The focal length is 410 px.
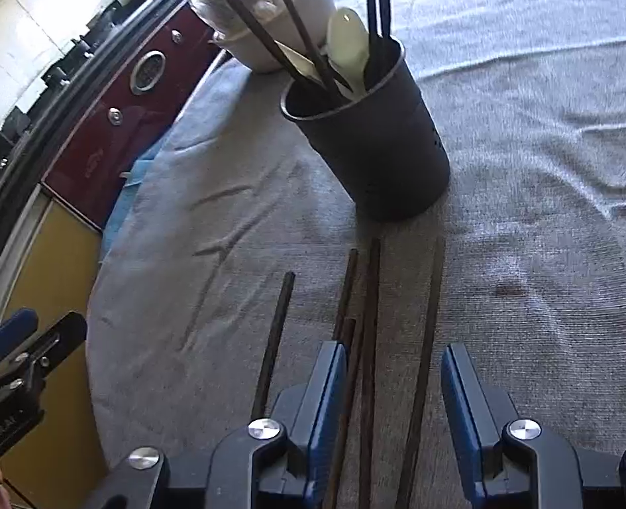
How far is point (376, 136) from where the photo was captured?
0.22m

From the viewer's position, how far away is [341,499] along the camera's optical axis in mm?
199

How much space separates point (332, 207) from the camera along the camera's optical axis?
12.47 inches

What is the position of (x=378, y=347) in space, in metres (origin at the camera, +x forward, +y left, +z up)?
(0.235, -0.038, -0.055)

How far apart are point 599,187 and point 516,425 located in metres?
0.20

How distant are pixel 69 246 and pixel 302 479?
1.896 ft

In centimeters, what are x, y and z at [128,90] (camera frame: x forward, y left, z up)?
(62.4, 33.7, 27.9)

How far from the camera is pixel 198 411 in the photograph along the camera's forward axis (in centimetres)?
28.9

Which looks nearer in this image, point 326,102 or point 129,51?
point 326,102

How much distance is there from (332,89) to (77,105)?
50.3 cm

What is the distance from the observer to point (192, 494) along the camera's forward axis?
67 millimetres

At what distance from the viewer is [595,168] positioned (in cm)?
21.0

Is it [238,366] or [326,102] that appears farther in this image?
[238,366]

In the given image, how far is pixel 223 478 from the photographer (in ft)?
0.22

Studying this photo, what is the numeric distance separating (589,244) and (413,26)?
1.147ft

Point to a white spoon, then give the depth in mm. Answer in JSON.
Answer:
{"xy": [349, 42], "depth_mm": 235}

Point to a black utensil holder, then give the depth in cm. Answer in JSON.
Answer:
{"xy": [374, 136], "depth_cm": 21.8}

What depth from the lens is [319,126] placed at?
214mm

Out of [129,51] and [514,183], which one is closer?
[514,183]
